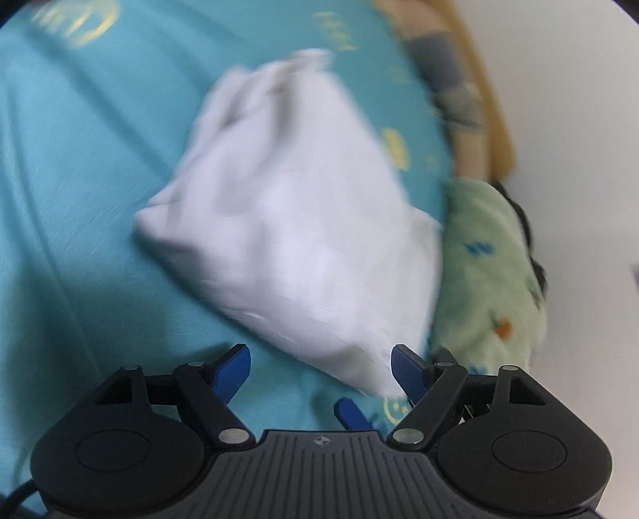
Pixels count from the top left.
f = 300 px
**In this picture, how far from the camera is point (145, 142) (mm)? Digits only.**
127

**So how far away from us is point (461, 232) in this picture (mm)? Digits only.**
522

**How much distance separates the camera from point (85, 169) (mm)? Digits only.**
101

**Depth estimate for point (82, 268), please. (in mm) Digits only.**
101

